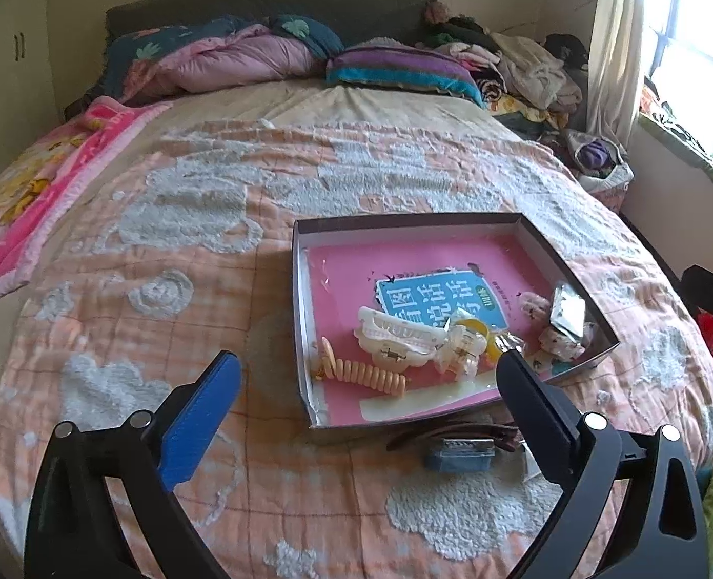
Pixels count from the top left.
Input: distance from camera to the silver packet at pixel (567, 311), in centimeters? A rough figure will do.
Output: approximately 26 centimeters
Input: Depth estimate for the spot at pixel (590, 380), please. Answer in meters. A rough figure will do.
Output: approximately 0.25 meters
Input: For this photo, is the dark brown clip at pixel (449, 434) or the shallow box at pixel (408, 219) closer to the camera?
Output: the dark brown clip
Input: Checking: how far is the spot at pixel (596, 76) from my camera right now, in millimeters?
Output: approximately 1065 millimeters
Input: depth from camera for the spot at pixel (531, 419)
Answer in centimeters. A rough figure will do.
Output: approximately 8 centimeters
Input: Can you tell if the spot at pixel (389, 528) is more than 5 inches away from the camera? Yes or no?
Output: yes
